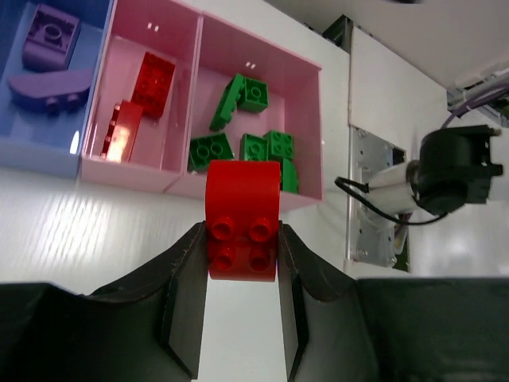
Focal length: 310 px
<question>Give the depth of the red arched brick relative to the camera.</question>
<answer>5.3 inches</answer>
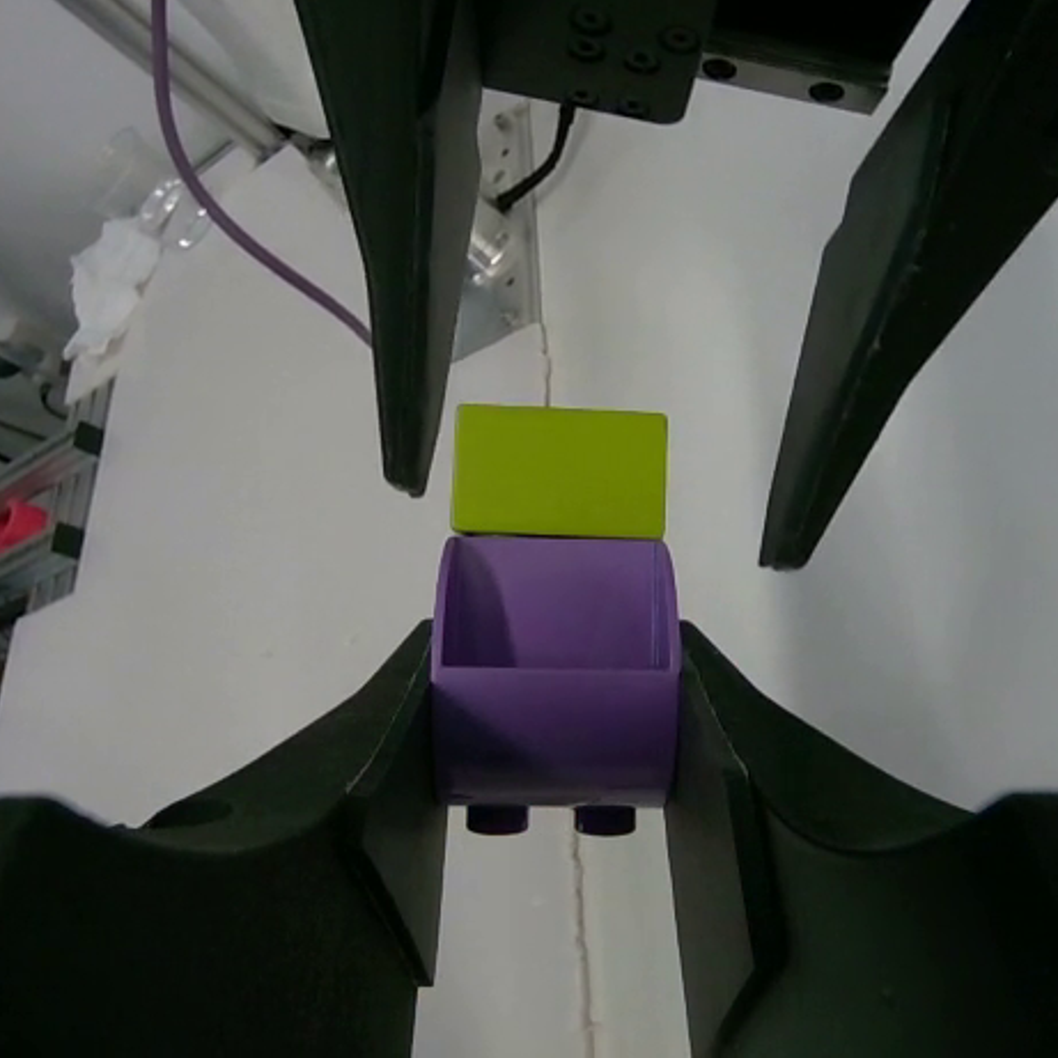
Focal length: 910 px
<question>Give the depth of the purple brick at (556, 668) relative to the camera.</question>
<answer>5.0 inches</answer>
